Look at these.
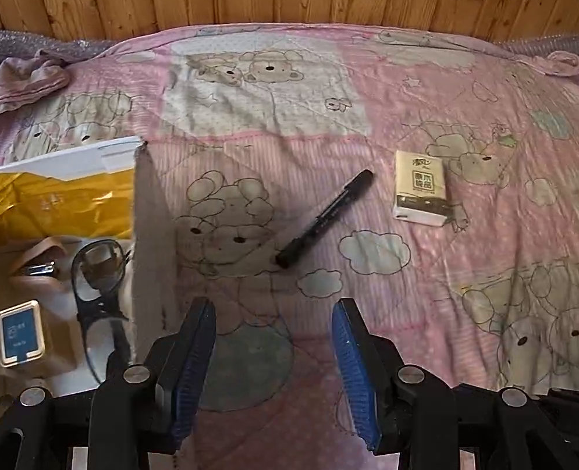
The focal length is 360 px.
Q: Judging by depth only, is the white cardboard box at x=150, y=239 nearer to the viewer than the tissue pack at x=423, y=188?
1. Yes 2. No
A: 1. Yes
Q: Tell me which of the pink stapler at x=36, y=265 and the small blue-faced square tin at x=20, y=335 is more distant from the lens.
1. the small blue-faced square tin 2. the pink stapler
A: 2. the pink stapler
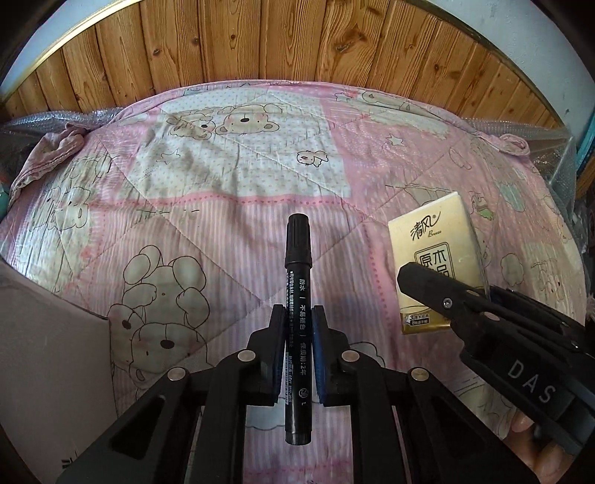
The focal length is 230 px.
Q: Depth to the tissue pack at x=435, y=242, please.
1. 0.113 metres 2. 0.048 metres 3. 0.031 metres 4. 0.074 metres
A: 1. 0.113 metres
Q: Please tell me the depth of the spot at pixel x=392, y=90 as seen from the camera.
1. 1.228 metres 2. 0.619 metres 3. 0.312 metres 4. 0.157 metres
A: 3. 0.312 metres
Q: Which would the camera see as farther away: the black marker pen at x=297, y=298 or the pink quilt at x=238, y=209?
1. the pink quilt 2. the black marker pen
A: 1. the pink quilt
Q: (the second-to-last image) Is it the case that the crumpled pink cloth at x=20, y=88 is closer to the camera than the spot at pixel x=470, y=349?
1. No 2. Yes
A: 1. No
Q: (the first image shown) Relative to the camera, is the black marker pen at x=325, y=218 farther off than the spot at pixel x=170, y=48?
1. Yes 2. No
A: 2. No
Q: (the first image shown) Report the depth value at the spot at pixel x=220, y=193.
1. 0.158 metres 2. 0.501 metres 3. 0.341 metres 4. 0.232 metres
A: 3. 0.341 metres
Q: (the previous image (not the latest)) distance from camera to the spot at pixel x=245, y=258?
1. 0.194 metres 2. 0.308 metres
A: 2. 0.308 metres
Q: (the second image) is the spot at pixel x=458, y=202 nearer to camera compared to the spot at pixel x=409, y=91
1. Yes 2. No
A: 1. Yes
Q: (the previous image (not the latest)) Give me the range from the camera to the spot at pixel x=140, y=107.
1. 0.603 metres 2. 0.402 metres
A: 2. 0.402 metres
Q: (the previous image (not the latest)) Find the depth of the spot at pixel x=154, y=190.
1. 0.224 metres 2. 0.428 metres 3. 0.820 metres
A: 1. 0.224 metres
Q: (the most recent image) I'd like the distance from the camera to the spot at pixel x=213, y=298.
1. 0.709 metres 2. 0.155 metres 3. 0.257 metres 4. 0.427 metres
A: 2. 0.155 metres
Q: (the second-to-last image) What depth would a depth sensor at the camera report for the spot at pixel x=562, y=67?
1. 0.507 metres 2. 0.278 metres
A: 1. 0.507 metres
